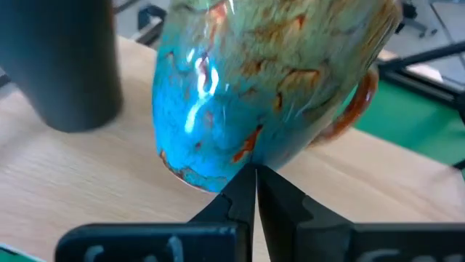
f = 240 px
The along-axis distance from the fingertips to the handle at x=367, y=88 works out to 2 centimetres.
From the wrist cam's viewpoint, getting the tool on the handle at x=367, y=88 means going up.
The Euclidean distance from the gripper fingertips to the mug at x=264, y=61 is 5 centimetres.
